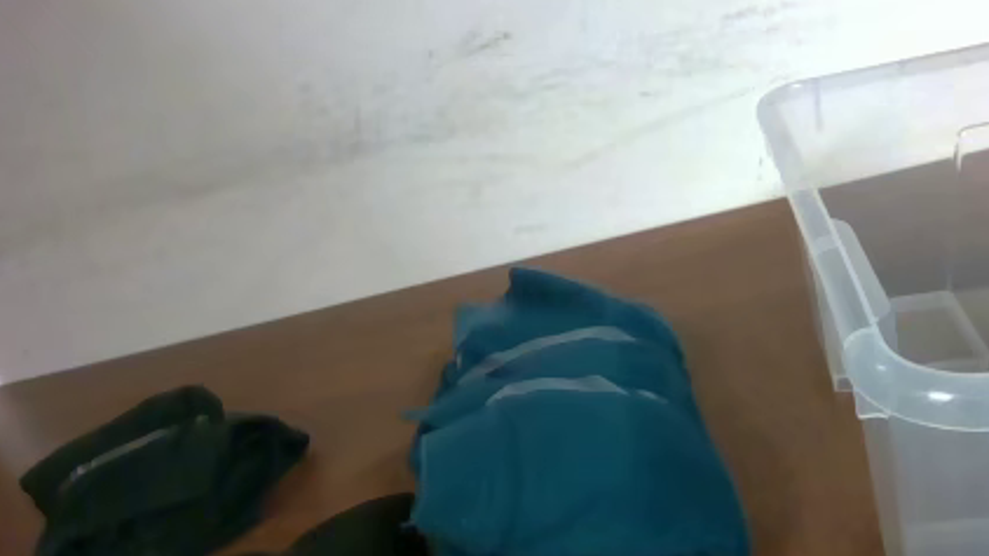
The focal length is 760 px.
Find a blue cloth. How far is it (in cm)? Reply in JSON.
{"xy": [575, 512], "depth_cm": 27.6}
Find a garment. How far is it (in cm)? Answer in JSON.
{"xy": [148, 491], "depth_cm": 39.0}
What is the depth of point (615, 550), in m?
0.279
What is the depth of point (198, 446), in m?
0.417
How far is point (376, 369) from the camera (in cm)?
53.3
